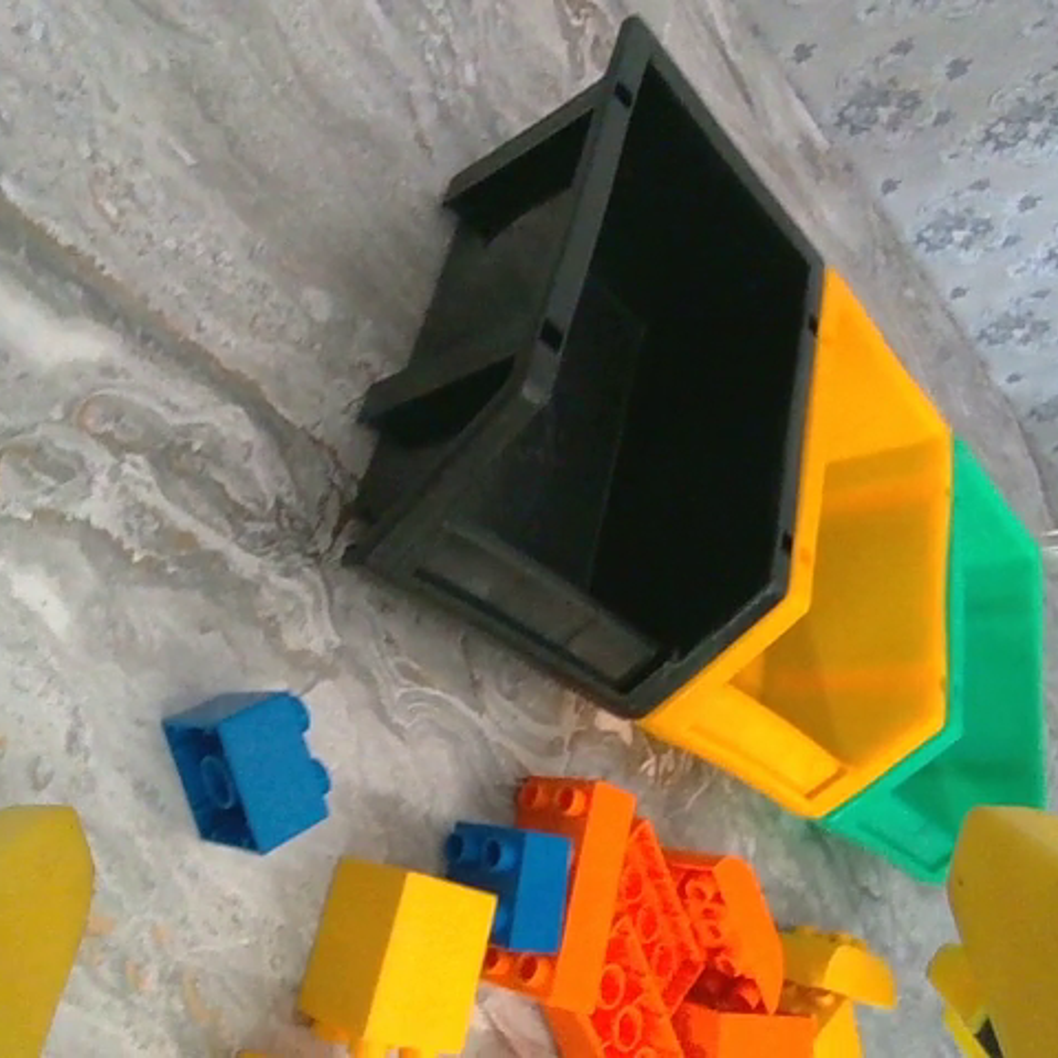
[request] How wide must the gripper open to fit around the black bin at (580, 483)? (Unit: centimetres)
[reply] approx. 12.8 cm
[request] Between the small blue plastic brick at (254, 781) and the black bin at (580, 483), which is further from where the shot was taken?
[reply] the black bin
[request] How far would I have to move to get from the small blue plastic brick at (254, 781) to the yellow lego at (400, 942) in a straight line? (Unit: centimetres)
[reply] approx. 5.7 cm
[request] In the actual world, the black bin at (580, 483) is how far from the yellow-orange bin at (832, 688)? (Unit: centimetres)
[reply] approx. 14.2 cm
